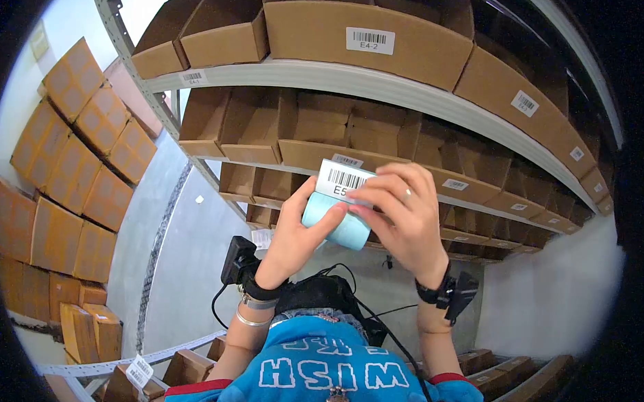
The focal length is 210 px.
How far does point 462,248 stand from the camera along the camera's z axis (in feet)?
4.054

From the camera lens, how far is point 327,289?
537mm

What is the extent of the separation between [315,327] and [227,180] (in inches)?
32.35

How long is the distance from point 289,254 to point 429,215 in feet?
0.488

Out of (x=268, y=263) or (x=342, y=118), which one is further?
(x=342, y=118)

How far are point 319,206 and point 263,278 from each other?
109mm

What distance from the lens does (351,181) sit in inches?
9.48

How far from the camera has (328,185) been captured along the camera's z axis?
0.239 metres

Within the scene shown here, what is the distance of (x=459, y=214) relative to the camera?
0.913 m

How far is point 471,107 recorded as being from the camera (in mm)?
294

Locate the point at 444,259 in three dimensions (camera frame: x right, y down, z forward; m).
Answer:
(0.153, 0.073, 0.224)

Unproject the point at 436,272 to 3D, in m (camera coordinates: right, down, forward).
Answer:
(0.140, 0.086, 0.218)

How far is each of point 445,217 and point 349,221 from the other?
31.47 inches

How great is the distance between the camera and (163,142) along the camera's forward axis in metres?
1.887

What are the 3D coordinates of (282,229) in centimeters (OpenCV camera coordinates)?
(-4.4, 3.2, 22.8)

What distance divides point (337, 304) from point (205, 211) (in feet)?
4.991

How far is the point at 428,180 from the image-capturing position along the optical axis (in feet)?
0.646

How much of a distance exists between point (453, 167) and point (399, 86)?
1.346ft

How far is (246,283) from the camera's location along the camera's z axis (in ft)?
0.801
